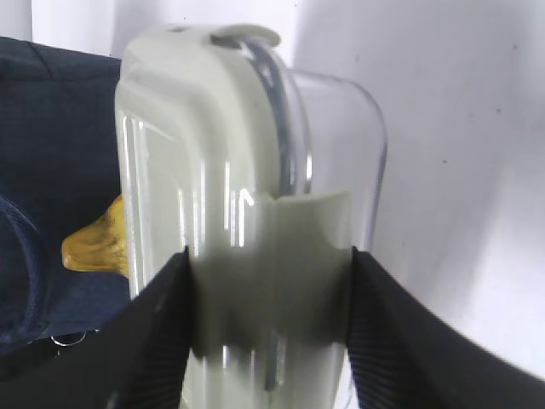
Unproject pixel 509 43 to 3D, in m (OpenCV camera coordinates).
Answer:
(0.076, -0.047, 0.136)

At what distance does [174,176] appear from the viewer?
0.115m

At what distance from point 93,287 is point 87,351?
0.287 metres

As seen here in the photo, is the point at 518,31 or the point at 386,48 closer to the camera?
the point at 518,31

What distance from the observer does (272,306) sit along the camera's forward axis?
3.77 inches

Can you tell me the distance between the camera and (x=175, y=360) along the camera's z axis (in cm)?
9.1

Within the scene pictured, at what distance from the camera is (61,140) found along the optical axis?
0.295m

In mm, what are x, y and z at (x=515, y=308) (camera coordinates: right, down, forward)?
(81, 40, 141)

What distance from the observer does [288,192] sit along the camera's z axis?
93mm

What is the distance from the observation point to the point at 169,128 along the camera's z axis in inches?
4.29

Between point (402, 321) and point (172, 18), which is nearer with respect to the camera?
point (402, 321)

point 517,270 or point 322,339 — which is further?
point 517,270

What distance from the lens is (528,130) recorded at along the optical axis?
134mm

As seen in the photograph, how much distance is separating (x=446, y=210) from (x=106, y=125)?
0.258 meters

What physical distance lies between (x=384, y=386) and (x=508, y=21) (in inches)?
4.72

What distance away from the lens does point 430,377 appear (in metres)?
0.063

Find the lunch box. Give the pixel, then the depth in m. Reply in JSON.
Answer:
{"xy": [248, 213], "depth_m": 0.092}

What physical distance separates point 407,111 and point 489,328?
85mm
